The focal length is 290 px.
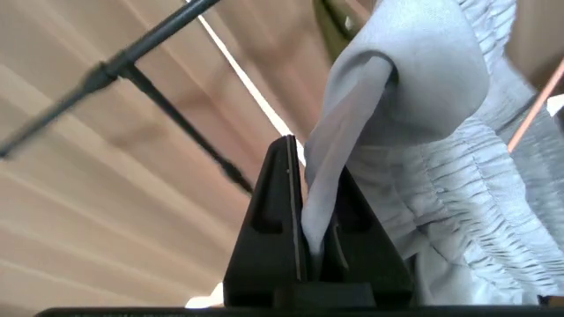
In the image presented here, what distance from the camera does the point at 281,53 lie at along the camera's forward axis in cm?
71.4

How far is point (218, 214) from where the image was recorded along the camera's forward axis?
99.1cm

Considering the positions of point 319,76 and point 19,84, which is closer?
point 19,84

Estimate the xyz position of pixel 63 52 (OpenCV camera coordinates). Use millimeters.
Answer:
(-398, -196, 527)

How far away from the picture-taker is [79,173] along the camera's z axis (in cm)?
71.6

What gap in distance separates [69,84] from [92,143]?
16.3cm

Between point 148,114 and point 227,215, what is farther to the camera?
point 227,215

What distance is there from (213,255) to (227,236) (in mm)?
120

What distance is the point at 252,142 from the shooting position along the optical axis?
862 mm

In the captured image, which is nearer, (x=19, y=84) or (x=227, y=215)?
(x=19, y=84)

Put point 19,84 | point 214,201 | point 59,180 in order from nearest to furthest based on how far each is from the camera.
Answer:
point 19,84, point 59,180, point 214,201

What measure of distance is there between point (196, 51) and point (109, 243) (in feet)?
2.220

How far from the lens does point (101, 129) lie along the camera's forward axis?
66.5cm

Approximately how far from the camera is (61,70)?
54.5 cm

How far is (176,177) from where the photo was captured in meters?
0.830

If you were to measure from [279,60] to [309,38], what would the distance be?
91 mm

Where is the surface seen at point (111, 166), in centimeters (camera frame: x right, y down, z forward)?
(-42.9, 2.3, 73.3)

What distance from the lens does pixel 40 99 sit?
1.849 feet

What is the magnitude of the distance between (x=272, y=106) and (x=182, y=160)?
293 millimetres

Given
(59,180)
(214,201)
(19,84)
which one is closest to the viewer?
(19,84)

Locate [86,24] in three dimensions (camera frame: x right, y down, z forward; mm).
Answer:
(-347, -243, 515)

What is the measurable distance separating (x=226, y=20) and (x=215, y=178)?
45.6cm

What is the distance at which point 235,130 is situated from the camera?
0.820 m
